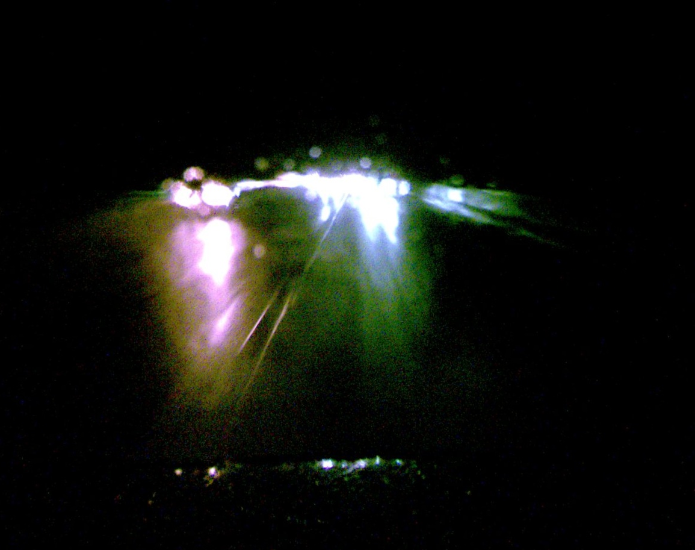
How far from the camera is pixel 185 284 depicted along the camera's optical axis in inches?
347

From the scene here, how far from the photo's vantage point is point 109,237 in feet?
52.5

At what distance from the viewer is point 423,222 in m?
17.6

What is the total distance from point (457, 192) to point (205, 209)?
1081 cm

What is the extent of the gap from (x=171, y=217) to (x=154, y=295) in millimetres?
16177

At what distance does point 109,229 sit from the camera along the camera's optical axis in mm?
18503

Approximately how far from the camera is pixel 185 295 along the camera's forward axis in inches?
315

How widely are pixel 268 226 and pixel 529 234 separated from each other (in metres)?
8.50

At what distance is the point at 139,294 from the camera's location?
26.8ft

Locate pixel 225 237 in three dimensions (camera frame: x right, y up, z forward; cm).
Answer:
(-332, 101, 1502)

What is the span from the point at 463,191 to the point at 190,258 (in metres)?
13.3

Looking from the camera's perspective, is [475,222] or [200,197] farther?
[200,197]

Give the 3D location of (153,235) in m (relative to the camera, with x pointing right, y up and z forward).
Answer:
(-5.80, 1.17, 16.44)

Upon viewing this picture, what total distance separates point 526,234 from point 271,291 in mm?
7320

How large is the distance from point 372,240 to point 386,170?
31.9 feet

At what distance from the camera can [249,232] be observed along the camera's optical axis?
16.1 m

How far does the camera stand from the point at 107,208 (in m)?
26.0

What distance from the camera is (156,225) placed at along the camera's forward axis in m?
19.6

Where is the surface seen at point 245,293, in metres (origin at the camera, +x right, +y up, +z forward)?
(-1.47, -0.25, 8.03)
